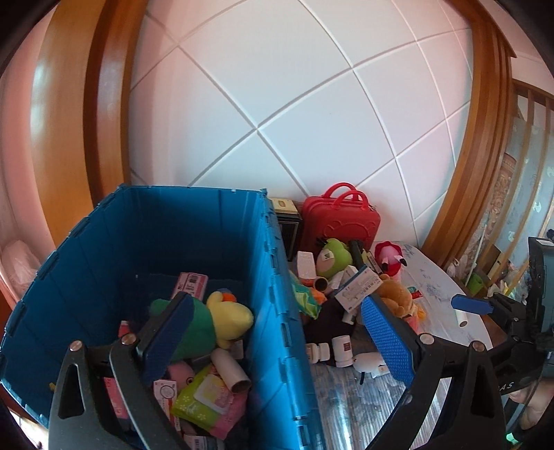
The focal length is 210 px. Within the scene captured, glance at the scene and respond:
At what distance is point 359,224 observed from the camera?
718mm

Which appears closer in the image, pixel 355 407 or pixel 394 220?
pixel 355 407

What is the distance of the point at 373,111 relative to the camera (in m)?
0.662

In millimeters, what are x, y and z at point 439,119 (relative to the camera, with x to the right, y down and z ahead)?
(802, -559, 698)

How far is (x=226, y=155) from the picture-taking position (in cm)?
67.4

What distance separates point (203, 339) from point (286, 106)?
2.286ft

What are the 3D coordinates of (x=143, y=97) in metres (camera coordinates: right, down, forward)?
(-0.433, -0.445, 0.486)

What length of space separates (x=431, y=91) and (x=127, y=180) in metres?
1.300

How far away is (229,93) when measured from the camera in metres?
0.557

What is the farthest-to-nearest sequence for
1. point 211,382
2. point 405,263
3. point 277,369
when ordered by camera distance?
point 405,263, point 211,382, point 277,369

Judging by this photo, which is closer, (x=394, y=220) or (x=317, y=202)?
(x=317, y=202)

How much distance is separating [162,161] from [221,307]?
544 mm

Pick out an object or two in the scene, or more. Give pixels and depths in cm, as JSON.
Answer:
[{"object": "blue crate", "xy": [270, 277], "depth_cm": 29.0}, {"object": "red toy case", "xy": [341, 218], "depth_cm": 69.0}]

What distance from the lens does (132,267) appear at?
489 mm

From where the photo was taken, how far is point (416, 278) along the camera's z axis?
2.639 feet

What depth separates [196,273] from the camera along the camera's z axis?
24.51 inches

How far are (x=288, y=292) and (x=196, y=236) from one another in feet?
1.278

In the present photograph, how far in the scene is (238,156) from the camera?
68.3 centimetres
